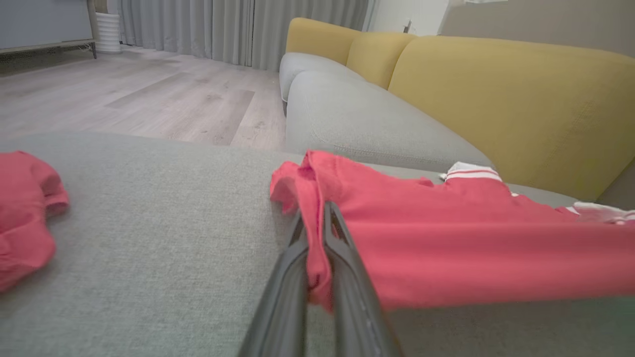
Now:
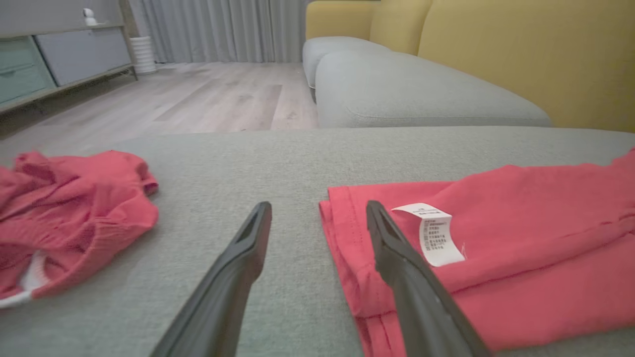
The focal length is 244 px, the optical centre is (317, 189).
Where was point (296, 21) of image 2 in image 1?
[279, 32]
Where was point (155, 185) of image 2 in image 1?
[63, 205]
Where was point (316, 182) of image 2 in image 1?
[262, 222]
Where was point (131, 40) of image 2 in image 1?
[96, 15]
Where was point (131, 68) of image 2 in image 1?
[91, 44]
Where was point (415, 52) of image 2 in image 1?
[386, 86]
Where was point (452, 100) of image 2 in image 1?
[413, 141]
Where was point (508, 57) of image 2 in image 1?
[466, 108]
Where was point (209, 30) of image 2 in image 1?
[186, 22]
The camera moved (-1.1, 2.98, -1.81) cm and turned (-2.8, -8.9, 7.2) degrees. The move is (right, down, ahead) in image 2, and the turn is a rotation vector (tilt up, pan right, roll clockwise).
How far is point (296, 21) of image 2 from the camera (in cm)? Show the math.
In image 1: (279, 32)
Lens distortion: small
Corrected for the turn = (279, 32) rotated by (2.8, 8.9, -7.2) degrees = (296, 22)
Parallax in y = 22 - 21 = 1 px, too small to triangulate
Depth ≈ 303.5 cm
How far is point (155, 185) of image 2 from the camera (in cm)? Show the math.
In image 1: (63, 205)
Lens distortion: too large to triangulate
Depth ≈ 23.1 cm
